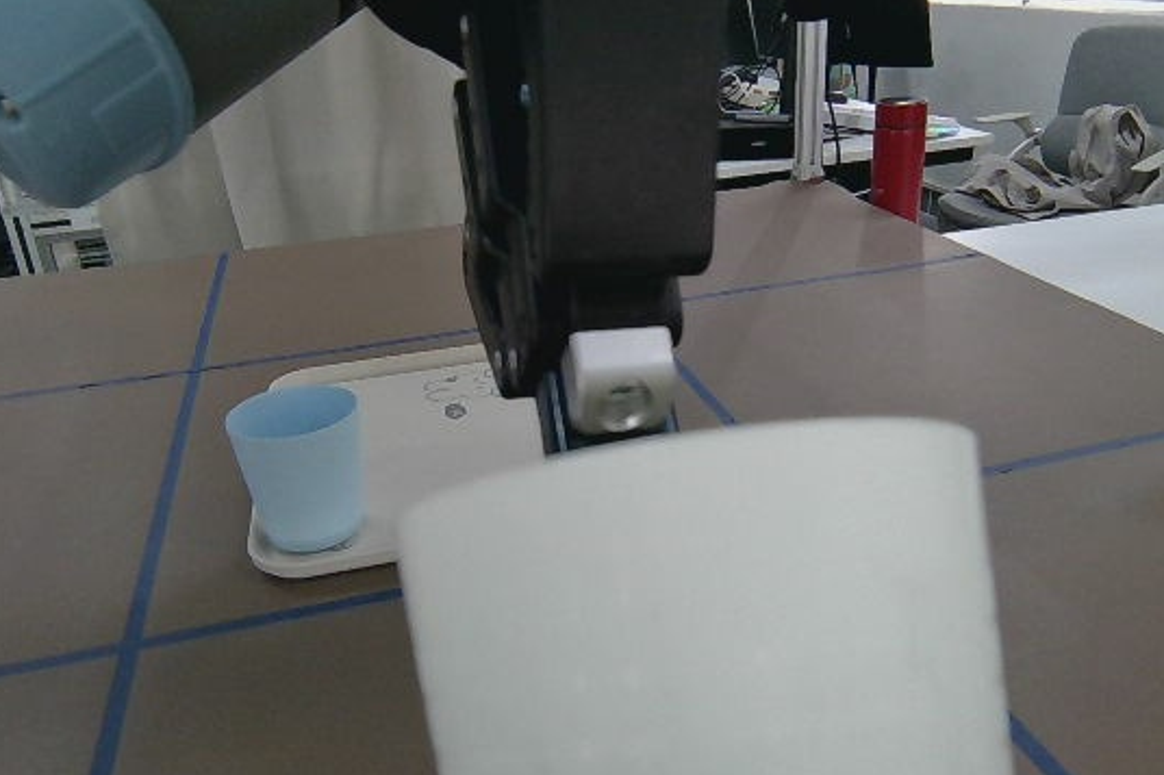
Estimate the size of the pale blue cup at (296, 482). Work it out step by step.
True size ≈ 10.2 cm
Edge pixels: (291, 387), (300, 551)
Size in the image = √((300 - 291)² + (551 - 387)²) = 164 px
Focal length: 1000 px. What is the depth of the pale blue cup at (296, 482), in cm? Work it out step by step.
Distance from the camera = focal length · true size / size in the image = 1000 · 10.2 / 164 = 62.2 cm
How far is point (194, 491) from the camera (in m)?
0.69
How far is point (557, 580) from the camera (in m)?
0.13
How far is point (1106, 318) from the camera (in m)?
0.90
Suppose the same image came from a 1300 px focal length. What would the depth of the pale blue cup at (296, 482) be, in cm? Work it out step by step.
Distance from the camera = focal length · true size / size in the image = 1300 · 10.2 / 164 = 80.9 cm
